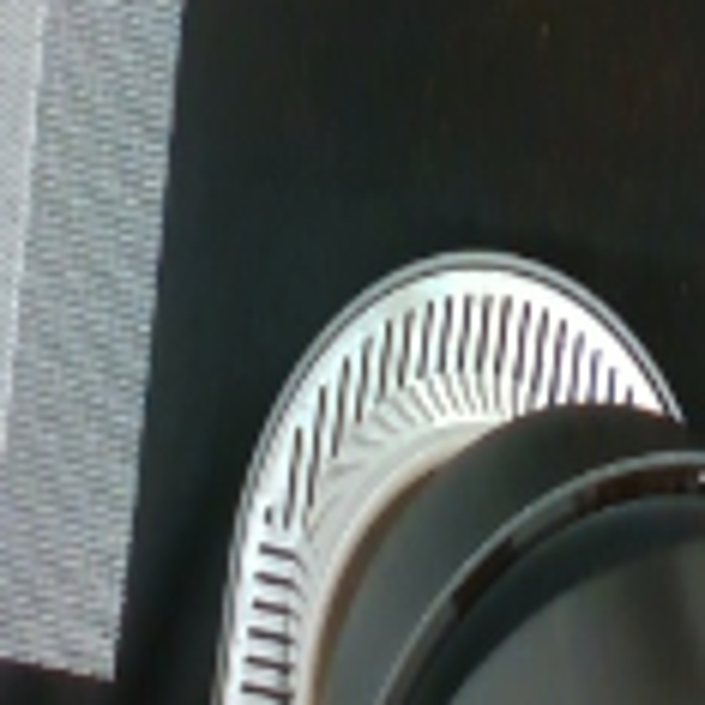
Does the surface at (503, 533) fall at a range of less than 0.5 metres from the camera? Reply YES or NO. YES.
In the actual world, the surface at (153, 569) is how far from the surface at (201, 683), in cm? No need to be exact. 3
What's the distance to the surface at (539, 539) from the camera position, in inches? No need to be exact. 8
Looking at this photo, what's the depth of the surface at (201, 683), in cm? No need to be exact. 46
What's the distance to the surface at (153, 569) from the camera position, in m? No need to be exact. 0.47
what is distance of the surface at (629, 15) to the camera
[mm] 465
